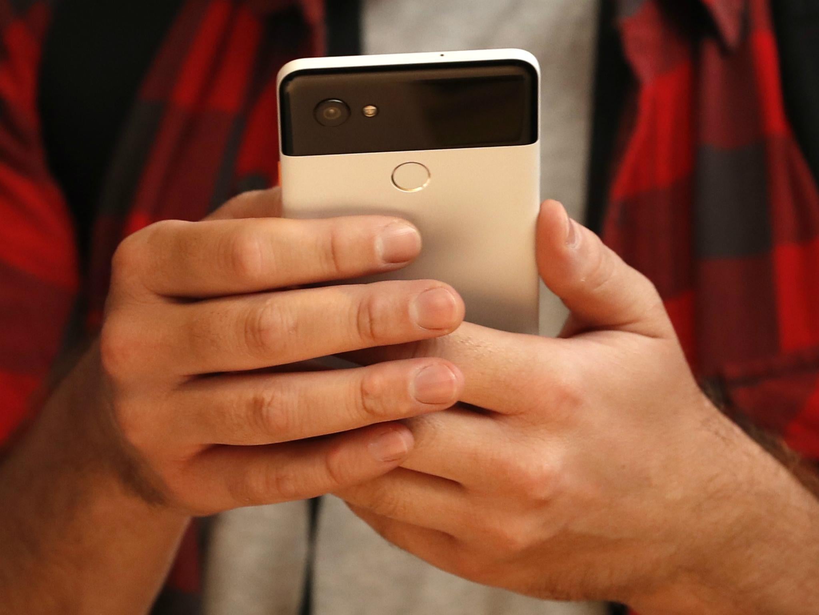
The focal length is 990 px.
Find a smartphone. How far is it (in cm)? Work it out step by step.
Position in the image: (428, 162)
Opposite edges: (292, 61), (538, 283)
Apparent size = sqrt((538 - 292)**2 + (283 - 61)**2) = 331 px
Actual size ~ 9.8 cm
Depth = focal length * actual size / apparent size = 990 * 9.8 / 331 = 29.3 cm
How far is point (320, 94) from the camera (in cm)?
28.9
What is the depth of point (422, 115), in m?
0.29
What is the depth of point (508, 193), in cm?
29.9
